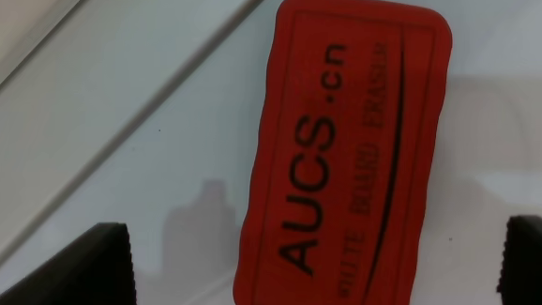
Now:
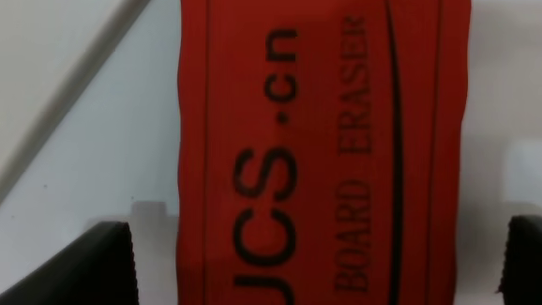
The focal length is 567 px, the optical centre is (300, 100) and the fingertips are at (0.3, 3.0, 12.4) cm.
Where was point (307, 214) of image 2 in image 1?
[338, 161]
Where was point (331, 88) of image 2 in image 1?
[362, 84]
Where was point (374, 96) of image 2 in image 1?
[388, 92]
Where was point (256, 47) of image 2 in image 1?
[319, 53]
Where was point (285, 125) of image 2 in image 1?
[331, 103]
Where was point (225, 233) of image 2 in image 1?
[285, 167]
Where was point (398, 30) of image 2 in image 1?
[407, 54]
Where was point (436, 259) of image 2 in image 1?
[413, 199]
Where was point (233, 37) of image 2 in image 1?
[306, 45]
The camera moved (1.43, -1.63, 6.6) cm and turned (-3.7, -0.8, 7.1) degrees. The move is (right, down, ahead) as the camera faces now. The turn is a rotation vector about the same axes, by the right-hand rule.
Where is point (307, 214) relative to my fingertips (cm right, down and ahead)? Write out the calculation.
In image 1: (338, 161)
Lens distortion: small
Without the rotation = (338, 161) rotated by (3.7, 0.8, -7.1) degrees = (351, 119)
Parallax in y = 119 - 214 = -95 px
Pixels from centre = 119 - 100 = 19 px
Depth = (focal length * move down - pixels from centre * move ahead) / parallax = (567 * (-1.63) - 19 * 6.6) / (-95) = (-924.21 - 125.4) / (-95) = -1049.61 / (-95) = 11.0 cm
Right of the camera = (x - centre x) * depth / focal length = (307 - 300) * 11.0 / 567 = 0.1 cm
Down from the camera = (y - centre y) * depth / focal length = (214 - 100) * 11.0 / 567 = 2.2 cm
Offset = (right, down, depth) - fingertips = (0.1, 2.2, 11.0) - (0.3, 3.0, 12.4) = (-0.2, -0.8, -1.4) cm
Between the fingers? maybe
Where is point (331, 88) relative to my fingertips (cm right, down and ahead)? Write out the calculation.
In image 1: (362, 84)
Lens distortion: small
Without the rotation = (362, 84) rotated by (3.7, 0.8, -7.1) degrees = (366, 39)
Parallax in y = 39 - 88 = -49 px
Pixels from centre = 39 - 100 = -61 px
Depth = (focal length * move down - pixels from centre * move ahead) / parallax = (567 * (-1.63) - (-61) * 6.6) / (-49) = (-924.21 - (-402.6)) / (-49) = -521.61 / (-49) = 10.6 cm
Right of the camera = (x - centre x) * depth / focal length = (331 - 300) * 10.6 / 567 = 0.6 cm
Down from the camera = (y - centre y) * depth / focal length = (88 - 100) * 10.6 / 567 = -0.2 cm
Offset = (right, down, depth) - fingertips = (0.6, -0.2, 10.6) - (0.3, 3.0, 12.4) = (0.3, -3.2, -1.8) cm
Between the fingers? no
